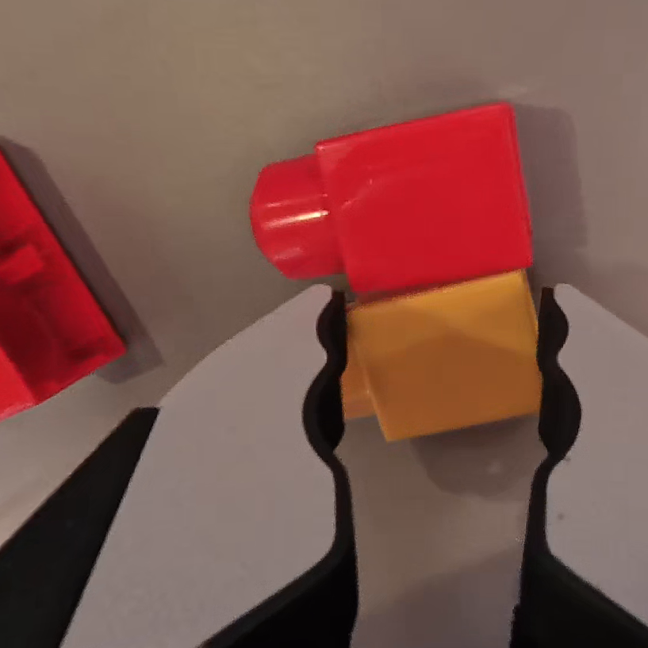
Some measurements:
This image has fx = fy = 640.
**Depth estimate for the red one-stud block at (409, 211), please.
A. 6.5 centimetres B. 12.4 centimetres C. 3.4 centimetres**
B

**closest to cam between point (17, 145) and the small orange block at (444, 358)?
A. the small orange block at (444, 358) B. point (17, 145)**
A

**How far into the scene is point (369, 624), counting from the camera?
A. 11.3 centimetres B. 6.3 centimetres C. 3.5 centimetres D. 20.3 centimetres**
D

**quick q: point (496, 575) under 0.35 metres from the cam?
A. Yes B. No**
A

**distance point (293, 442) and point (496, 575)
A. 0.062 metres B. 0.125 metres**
B

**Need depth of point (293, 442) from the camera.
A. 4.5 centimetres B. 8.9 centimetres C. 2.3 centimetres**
B

